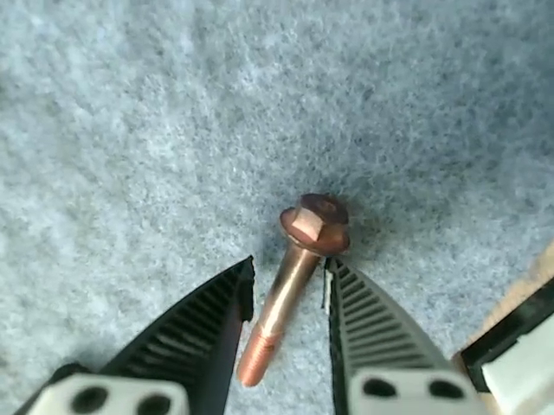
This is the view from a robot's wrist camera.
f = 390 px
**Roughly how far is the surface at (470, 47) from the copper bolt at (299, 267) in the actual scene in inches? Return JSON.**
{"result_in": 2.9}

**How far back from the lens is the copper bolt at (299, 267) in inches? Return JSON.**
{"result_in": 4.4}

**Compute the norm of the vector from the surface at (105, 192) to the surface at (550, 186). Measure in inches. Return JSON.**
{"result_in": 5.1}

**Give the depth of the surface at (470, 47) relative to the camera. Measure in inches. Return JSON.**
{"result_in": 3.9}

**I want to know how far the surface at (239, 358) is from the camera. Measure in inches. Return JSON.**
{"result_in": 5.7}

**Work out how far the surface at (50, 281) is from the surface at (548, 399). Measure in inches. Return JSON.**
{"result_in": 6.3}

